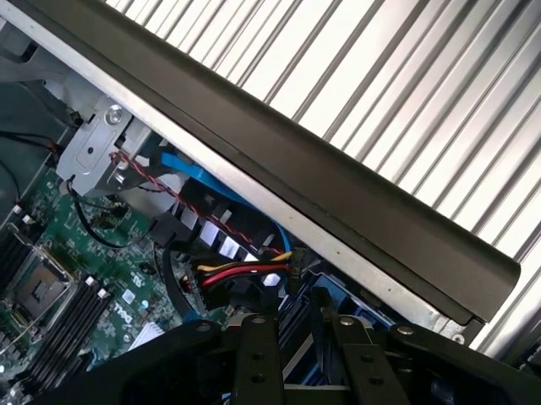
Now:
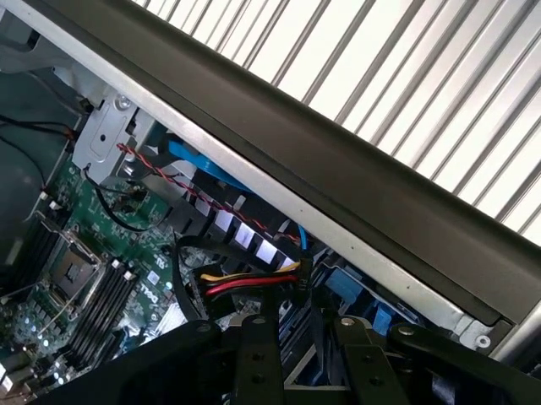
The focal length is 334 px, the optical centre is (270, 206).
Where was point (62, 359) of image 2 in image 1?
[18, 386]
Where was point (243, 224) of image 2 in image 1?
[228, 238]
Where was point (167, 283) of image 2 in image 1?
[143, 302]
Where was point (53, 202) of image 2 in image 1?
[27, 216]
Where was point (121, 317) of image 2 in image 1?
[90, 339]
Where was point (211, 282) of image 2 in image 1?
moved
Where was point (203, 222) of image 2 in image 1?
[188, 235]
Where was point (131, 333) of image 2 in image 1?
[100, 356]
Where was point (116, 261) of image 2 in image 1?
[90, 279]
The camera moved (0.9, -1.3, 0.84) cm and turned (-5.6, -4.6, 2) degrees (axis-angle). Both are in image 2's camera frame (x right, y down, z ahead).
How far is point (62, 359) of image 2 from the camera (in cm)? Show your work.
Match in image 1: (18, 386)
Lens distortion: small
Corrected for the turn = (18, 386) rotated by (5.6, 4.6, -2) degrees = (73, 345)
Shift in y = 345 - 359 = -14 px
Pixels from centre = 345 - 206 = 139 px
Depth = (focal length * move down - pixels from centre * move ahead) / shift = (334 * (-1.3) - 139 * 0.84) / (-14) = (-434.2 - 116.76) / (-14) = -550.96 / (-14) = 39.4 cm
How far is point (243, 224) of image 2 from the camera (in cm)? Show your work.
Match in image 1: (228, 238)
Lens distortion: small
Corrected for the turn = (228, 238) rotated by (5.6, 4.6, -2) degrees = (256, 206)
Shift in y = 206 - 224 = -18 px
Pixels from centre = 206 - 206 = 0 px
Depth = (focal length * move down - pixels from centre * move ahead) / shift = (334 * (-1.3) - 0 * 0.84) / (-18) = (-434.2 - 0) / (-18) = -434.2 / (-18) = 24.1 cm
